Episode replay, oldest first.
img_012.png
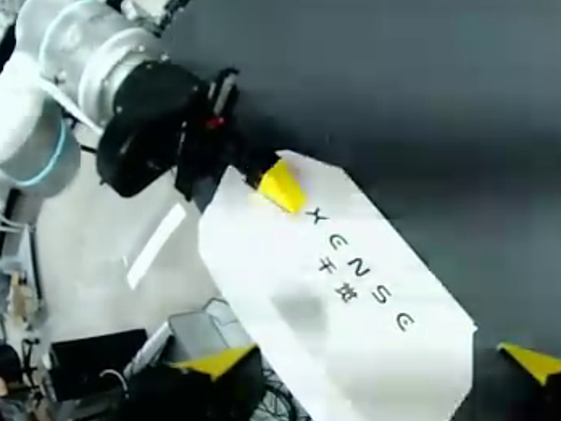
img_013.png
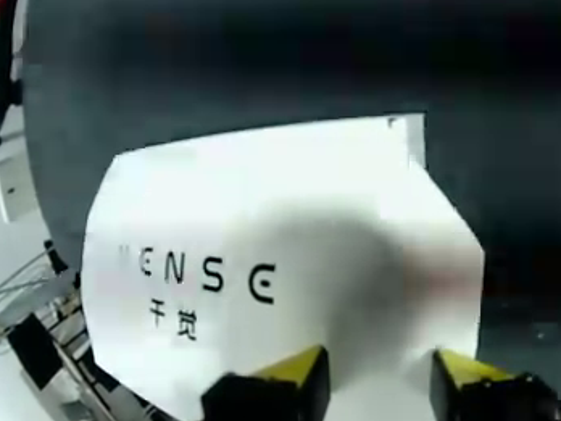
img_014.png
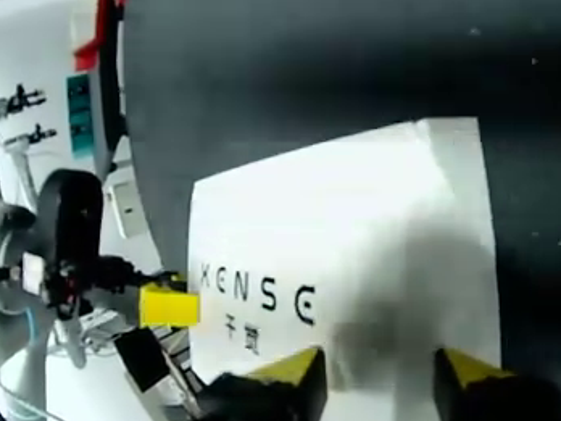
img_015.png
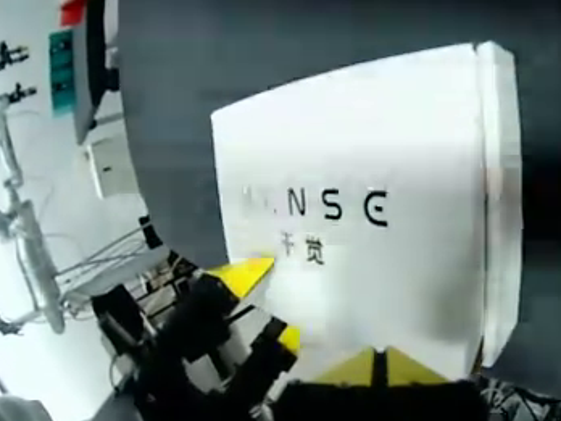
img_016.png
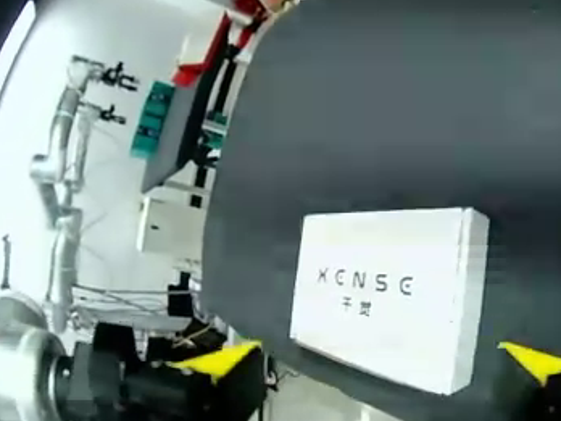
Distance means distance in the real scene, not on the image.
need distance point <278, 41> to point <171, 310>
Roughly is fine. around 170 cm
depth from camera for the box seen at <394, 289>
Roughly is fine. around 27 cm
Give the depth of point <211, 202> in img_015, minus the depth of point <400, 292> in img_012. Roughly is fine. 13 cm
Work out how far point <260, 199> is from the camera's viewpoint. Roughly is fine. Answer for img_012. around 27 cm
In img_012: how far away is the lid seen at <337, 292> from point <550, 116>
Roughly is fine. around 29 cm
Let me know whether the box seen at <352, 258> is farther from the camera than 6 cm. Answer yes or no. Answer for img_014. yes
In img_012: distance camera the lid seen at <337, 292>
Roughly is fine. around 24 cm
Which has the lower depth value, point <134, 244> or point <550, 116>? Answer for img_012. point <550, 116>
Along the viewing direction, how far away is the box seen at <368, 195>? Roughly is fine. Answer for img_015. around 15 cm
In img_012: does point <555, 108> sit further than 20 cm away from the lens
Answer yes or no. yes
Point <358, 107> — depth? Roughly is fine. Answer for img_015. around 14 cm
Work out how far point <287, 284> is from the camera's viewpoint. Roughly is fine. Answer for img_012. around 23 cm
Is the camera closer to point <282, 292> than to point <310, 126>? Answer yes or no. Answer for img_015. no
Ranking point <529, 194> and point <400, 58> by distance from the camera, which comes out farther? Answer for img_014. point <400, 58>
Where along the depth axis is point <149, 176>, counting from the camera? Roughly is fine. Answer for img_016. around 198 cm
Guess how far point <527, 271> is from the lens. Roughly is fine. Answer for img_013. around 13 cm
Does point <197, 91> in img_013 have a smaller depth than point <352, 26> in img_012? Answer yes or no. yes
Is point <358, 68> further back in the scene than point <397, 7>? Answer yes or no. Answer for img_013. yes
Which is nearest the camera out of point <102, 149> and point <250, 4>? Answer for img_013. point <250, 4>
